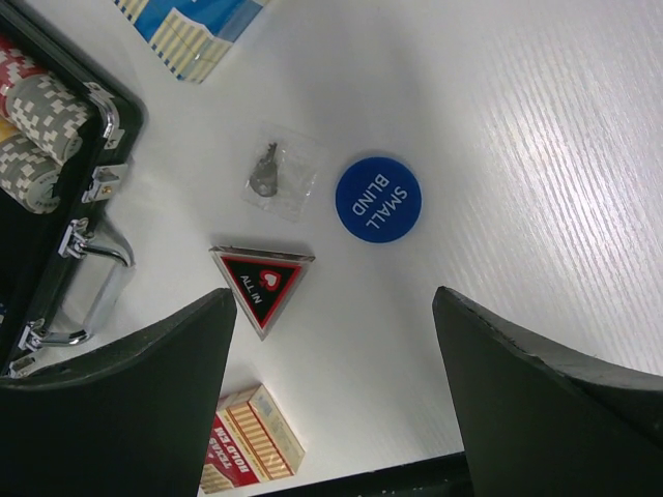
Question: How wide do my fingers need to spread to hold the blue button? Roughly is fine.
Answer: 48 mm.

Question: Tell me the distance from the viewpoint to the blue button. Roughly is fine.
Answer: 227 mm.

